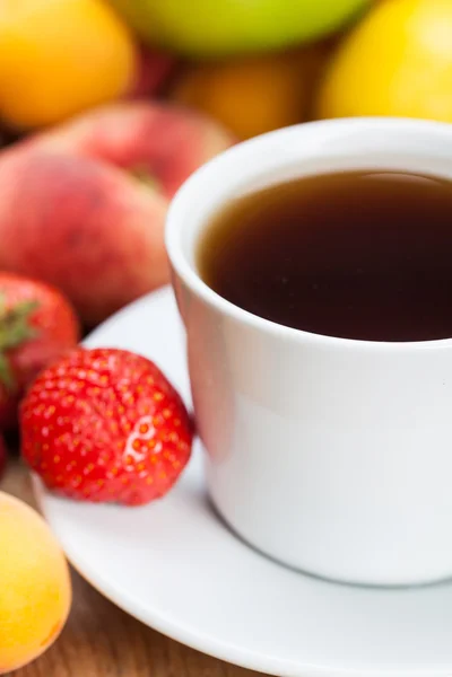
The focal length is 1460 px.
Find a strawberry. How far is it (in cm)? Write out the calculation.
Location: (106, 428)
Edges: (25, 398), (188, 457)
Span in the image = √((188 − 25)² + (457 − 398)²) = 173 px
Real span ≈ 4.1 cm
Depth = focal length × real span ÷ span in the image = 1460 × 4.1 ÷ 173 = 34.6 cm
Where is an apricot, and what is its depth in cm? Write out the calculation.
Location: (254, 89)
Edges: (174, 99), (315, 81)
Span in the image = √((315 − 174)² + (99 − 81)²) = 142 px
Real span ≈ 4.4 cm
Depth = focal length × real span ÷ span in the image = 1460 × 4.4 ÷ 142 = 45.2 cm
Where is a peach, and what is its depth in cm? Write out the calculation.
Location: (144, 140)
Edges: (37, 135), (229, 144)
Span in the image = √((229 − 37)² + (144 − 135)²) = 192 px
Real span ≈ 6.0 cm
Depth = focal length × real span ÷ span in the image = 1460 × 6.0 ÷ 192 = 45.6 cm
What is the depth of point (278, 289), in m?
0.336
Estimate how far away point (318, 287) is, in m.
0.336
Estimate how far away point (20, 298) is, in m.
0.398
